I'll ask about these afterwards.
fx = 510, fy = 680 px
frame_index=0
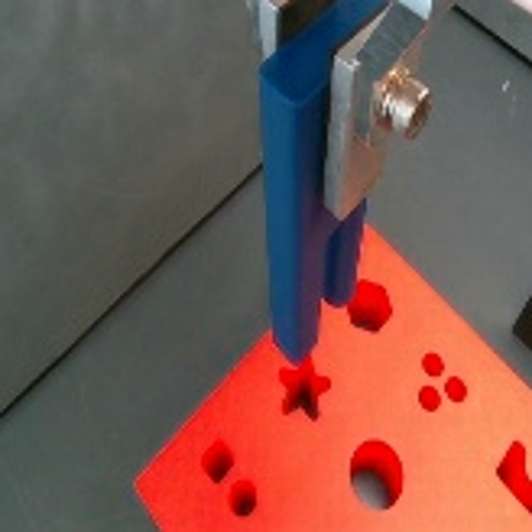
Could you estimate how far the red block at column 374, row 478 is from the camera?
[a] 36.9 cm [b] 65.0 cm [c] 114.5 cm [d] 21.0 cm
[a] 36.9 cm
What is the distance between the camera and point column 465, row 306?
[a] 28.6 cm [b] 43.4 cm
[b] 43.4 cm
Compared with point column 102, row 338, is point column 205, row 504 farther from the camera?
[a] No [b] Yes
[a] No
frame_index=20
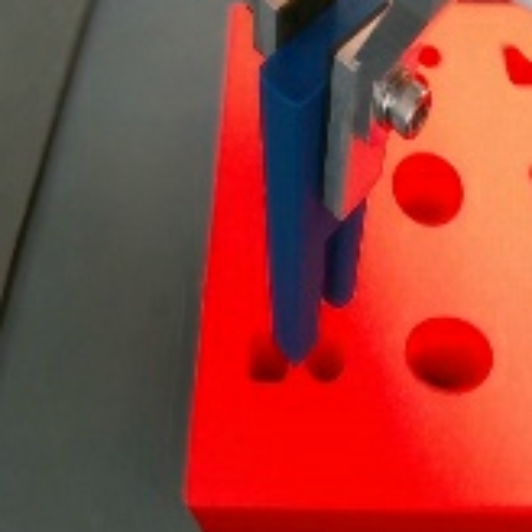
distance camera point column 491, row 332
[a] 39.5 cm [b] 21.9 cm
[b] 21.9 cm
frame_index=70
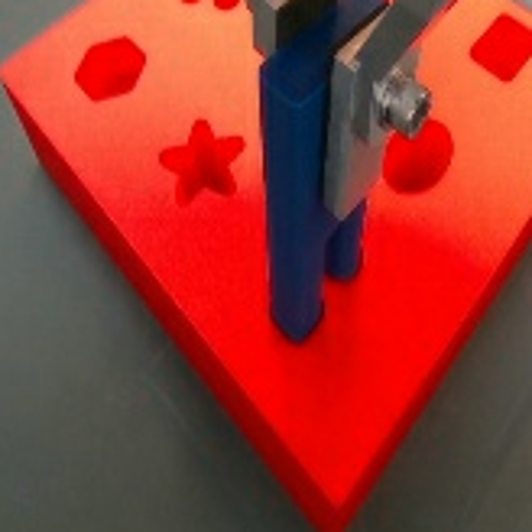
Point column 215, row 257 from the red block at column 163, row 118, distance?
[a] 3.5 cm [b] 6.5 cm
[b] 6.5 cm
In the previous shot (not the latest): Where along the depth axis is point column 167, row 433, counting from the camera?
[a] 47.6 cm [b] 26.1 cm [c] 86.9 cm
[b] 26.1 cm
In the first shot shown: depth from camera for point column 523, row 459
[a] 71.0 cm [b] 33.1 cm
[b] 33.1 cm
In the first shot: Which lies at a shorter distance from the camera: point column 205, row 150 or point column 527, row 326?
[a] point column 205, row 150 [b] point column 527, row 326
[b] point column 527, row 326
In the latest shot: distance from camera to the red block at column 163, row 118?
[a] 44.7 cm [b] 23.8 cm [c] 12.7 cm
[b] 23.8 cm
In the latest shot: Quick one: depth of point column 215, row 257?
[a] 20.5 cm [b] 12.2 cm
[a] 20.5 cm
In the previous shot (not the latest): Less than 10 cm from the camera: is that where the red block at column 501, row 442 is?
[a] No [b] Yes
[a] No
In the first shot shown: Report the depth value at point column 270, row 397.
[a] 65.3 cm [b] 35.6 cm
[b] 35.6 cm
